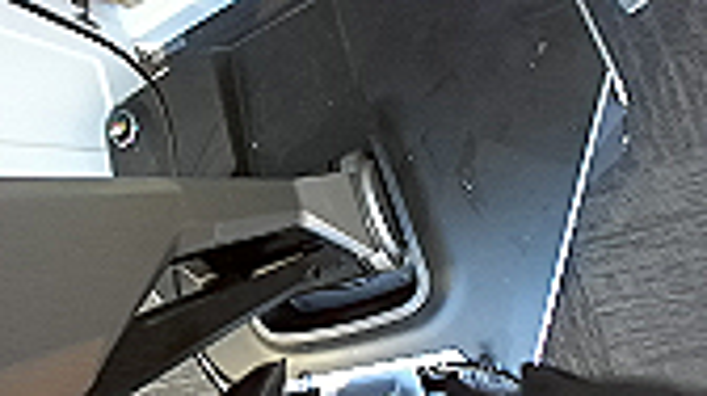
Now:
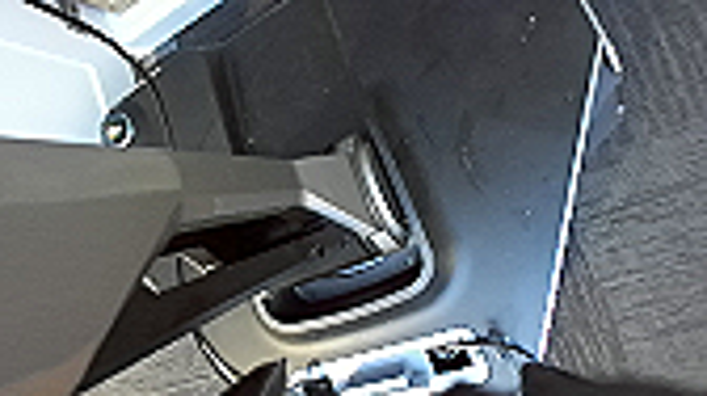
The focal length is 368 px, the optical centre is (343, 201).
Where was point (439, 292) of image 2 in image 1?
[434, 312]
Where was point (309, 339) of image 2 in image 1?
[300, 351]
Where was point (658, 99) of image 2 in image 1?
[663, 128]
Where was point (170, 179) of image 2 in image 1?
[173, 205]
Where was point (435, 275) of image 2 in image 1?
[431, 295]
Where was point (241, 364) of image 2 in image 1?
[234, 372]
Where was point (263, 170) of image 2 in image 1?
[263, 193]
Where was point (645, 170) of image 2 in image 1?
[646, 197]
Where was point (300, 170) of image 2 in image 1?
[301, 191]
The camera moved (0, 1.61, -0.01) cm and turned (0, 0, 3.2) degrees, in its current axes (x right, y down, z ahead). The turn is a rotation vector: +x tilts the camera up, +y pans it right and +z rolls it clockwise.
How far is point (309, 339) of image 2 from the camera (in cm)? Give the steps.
In image 1: (300, 351)
Lens distortion: small
With the camera's turn undone = (300, 351) rotated by (0, 0, -3.2) degrees = (308, 353)
Shift in y = 353 − 339 = 14 px
Pixels from centre = 353 − 201 = 152 px
Depth = (focal length × move down − pixels from centre × move ahead) / shift = (368 × 1.61 − 152 × (-0.01)) / 14 = (592.48 − (-1.52)) / 14 = 594 / 14 = 42.4 cm
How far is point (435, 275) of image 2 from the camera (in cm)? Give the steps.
In image 1: (431, 295)
Lens distortion: small
With the camera's turn undone = (431, 295) rotated by (0, 0, -3.2) degrees = (436, 290)
Shift in y = 290 − 275 = 15 px
Pixels from centre = 290 − 201 = 89 px
Depth = (focal length × move down − pixels from centre × move ahead) / shift = (368 × 1.61 − 89 × (-0.01)) / 15 = (592.48 − (-0.89)) / 15 = 593.37 / 15 = 39.6 cm
